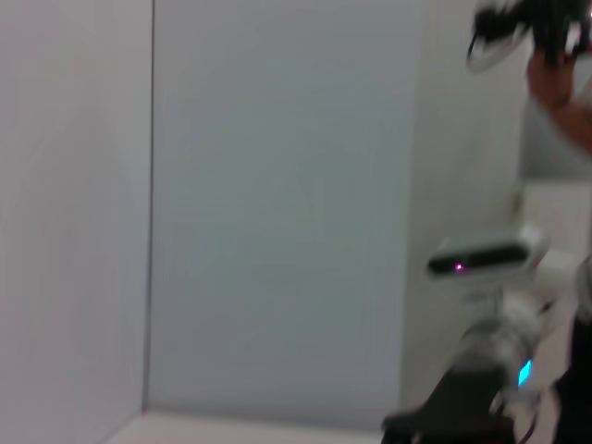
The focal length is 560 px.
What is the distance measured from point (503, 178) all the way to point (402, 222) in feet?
3.482

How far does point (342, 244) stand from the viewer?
86.4 centimetres

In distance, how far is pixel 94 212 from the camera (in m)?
0.725

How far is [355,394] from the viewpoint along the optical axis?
34.65 inches

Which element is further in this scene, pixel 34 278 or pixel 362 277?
pixel 362 277

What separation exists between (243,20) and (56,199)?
397 mm

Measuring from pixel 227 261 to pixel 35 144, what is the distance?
0.352m

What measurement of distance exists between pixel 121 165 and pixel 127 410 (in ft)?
1.182

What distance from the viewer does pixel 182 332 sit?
0.885m

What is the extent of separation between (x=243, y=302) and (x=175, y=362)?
143 mm

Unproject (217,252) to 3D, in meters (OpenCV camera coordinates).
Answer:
(-0.112, 0.043, 0.875)

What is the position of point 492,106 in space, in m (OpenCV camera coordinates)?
(0.616, -0.358, 1.726)

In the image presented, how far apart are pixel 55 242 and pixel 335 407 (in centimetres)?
49.0

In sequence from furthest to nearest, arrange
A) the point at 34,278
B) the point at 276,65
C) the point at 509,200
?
1. the point at 509,200
2. the point at 276,65
3. the point at 34,278

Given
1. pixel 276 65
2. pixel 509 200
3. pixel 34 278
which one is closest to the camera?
pixel 34 278

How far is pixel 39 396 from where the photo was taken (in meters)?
0.627

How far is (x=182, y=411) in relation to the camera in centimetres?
88.9

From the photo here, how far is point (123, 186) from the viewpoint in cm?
79.5

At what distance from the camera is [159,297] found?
884 mm

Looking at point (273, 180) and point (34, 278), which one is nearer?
point (34, 278)

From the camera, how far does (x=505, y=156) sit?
70.03 inches

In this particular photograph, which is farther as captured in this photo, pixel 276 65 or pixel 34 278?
pixel 276 65

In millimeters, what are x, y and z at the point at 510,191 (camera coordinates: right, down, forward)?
(704, -107, 1813)
